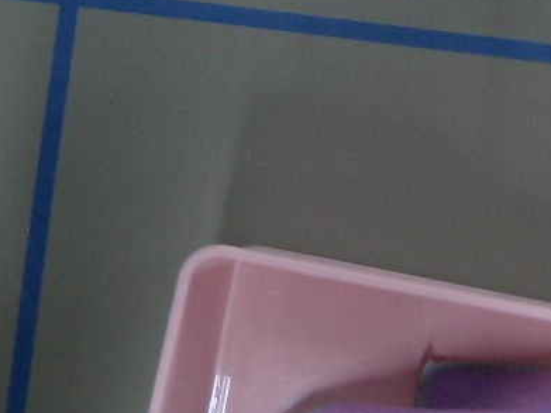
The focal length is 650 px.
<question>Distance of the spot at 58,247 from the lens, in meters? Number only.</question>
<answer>0.352</answer>
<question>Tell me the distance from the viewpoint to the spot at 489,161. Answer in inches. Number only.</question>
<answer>13.3</answer>
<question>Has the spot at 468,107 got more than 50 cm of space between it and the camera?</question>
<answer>no</answer>
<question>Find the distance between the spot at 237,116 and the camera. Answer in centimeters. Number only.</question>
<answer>34.3</answer>
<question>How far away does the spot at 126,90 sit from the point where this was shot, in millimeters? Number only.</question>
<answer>345</answer>
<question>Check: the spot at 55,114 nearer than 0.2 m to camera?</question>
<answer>no</answer>
